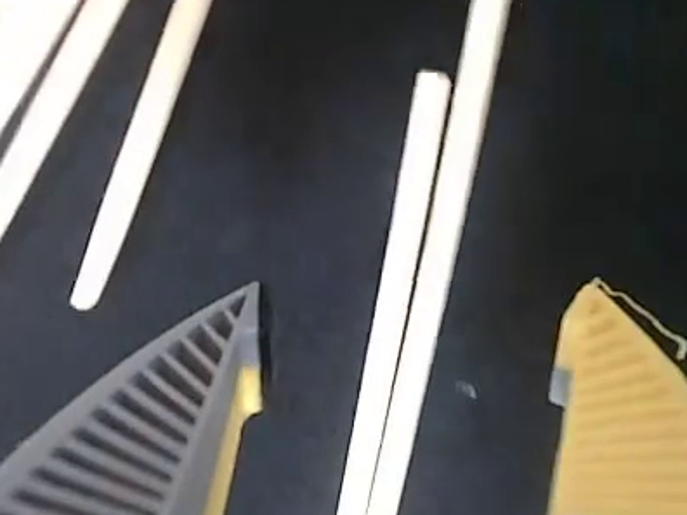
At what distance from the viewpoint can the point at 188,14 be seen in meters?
0.13

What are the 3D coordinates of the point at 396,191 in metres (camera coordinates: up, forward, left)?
(0.012, 0.139, -0.009)

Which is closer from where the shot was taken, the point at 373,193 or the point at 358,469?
the point at 373,193

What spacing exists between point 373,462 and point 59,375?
2.52 inches

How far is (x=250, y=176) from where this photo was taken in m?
0.14

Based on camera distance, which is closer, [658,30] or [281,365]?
[658,30]

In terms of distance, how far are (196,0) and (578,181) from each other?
72 mm

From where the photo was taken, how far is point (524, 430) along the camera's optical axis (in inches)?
6.16

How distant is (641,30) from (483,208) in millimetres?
39

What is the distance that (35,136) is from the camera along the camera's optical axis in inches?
5.42

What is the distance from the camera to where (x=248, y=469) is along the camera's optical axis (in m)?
0.16

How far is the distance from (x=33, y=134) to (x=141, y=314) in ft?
0.13

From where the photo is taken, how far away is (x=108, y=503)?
0.09 m

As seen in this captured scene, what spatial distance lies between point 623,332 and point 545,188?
0.03 meters

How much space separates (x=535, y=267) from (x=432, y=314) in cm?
2.0

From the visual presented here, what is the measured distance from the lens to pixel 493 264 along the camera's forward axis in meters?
0.14

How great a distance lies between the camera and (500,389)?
0.503ft

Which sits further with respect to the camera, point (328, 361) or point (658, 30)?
point (328, 361)

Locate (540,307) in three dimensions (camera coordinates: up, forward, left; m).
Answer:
(-0.009, 0.147, -0.036)

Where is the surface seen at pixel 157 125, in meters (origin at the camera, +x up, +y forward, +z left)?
(0.023, 0.136, 0.033)

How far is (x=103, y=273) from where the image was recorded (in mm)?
147
